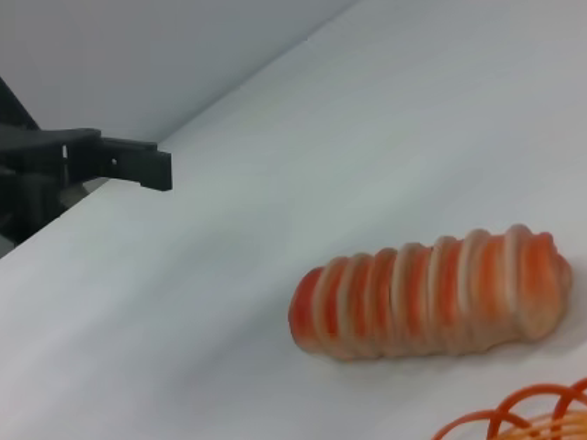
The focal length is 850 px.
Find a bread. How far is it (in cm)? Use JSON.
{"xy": [430, 293], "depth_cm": 39.4}
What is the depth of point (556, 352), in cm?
38.0
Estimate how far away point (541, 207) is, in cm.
46.7
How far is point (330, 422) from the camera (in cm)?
42.1
